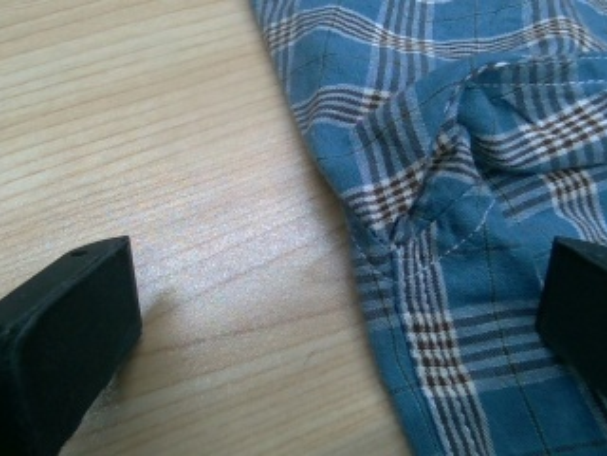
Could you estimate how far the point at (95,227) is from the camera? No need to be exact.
about 4 in
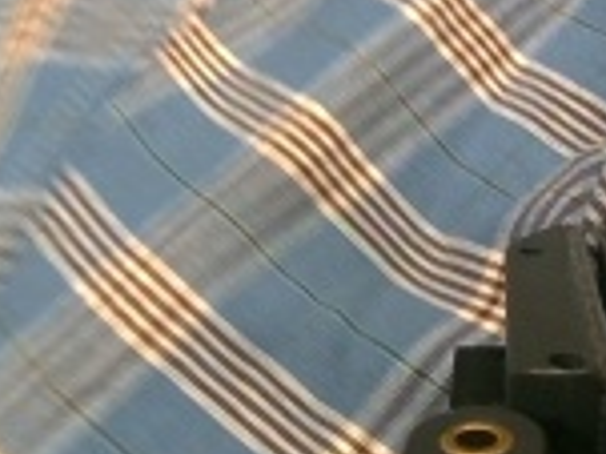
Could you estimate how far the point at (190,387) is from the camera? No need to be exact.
about 5 in
